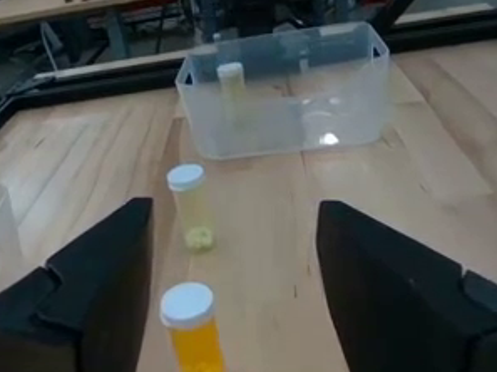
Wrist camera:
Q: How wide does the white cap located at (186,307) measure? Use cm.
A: That'd be about 2.6 cm.
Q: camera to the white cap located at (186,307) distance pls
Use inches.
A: About 10.3 in.
